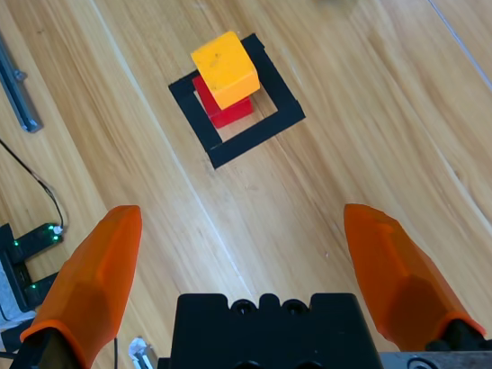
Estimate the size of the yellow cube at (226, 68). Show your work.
Real size ≈ 5.0 cm
Opposite edges: (211, 41), (243, 98)
Apparent size = √((243 - 211)² + (98 - 41)²) = 65 px
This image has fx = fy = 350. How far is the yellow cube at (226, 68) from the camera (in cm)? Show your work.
Distance from the camera = focal length × real size / apparent size = 350 × 5.0 / 65 = 26.9 cm
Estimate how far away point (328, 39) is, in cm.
34.2
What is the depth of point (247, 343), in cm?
7.2
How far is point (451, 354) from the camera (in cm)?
7.7
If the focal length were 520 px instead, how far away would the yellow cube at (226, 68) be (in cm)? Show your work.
Distance from the camera = focal length × real size / apparent size = 520 × 5.0 / 65 = 40.0 cm
